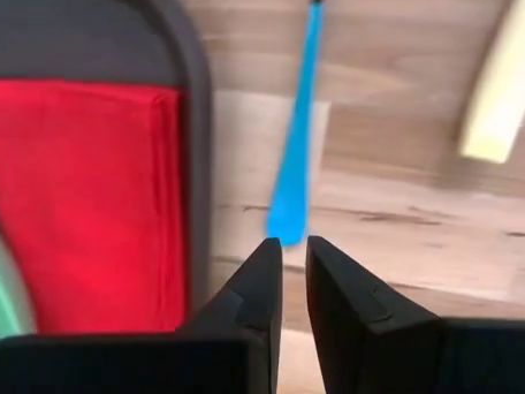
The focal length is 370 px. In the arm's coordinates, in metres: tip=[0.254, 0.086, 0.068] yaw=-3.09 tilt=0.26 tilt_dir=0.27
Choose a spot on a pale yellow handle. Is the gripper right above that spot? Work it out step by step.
Pale yellow handle: pixel (516, 73)
Spot straight below the gripper: (317, 163)
Gap right in the picture ≈ 0.073 m
Gap up in the picture ≈ 0.044 m
Picture right, in the arm's axes = (cos(yaw), sin(yaw)) = (cos(-3.09), sin(-3.09)) = (-0.999, -0.052)
Picture up, in the arm's axes = (-sin(yaw), cos(yaw)) = (0.052, -0.999)
Move = gap right × picture right + gap up × picture up = 0.073 × (-0.999, -0.052) + 0.044 × (0.052, -0.999) = (-0.071, -0.048) m
Goal = tip + move = (0.254, 0.086) + (-0.071, -0.048) = (0.183, 0.038) m
Length of the move = √((-0.071)² + (-0.048)²) = 0.086 m
Lined up (within 0.02 m)? 0.086 ≥ 0.02, so no
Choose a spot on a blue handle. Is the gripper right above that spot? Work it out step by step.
Blue handle: pixel (297, 152)
Spot straight below the gripper: (317, 163)
Gap right in the picture ≈ -0.009 m
Gap up in the picture ≈ 0.005 m
Picture right, in the arm's axes = (cos(yaw), sin(yaw)) = (cos(-3.09), sin(-3.09)) = (-0.999, -0.052)
Picture up, in the arm's axes = (-sin(yaw), cos(yaw)) = (0.052, -0.999)
Move = gap right × picture right + gap up × picture up = -0.009 × (-0.999, -0.052) + 0.005 × (0.052, -0.999) = (0.009, -0.005) m
Goal = tip + move = (0.254, 0.086) + (0.009, -0.005) = (0.263, 0.081) m
Length of the move = √(0.009² + (-0.005)²) = 0.010 m
Lined up (within 0.02 m)? 0.010 < 0.02, so yes
